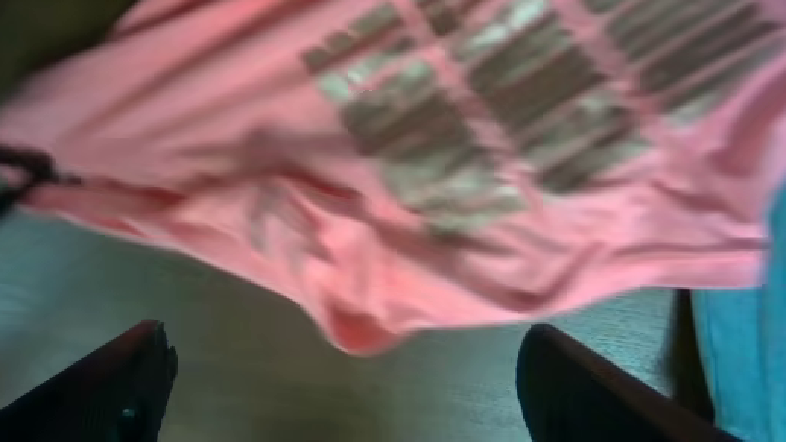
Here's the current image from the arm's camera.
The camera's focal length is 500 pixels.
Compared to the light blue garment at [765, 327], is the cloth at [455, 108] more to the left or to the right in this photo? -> left
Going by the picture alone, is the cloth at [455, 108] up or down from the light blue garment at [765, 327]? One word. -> up
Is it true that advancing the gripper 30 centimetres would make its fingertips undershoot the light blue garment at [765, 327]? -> Nope
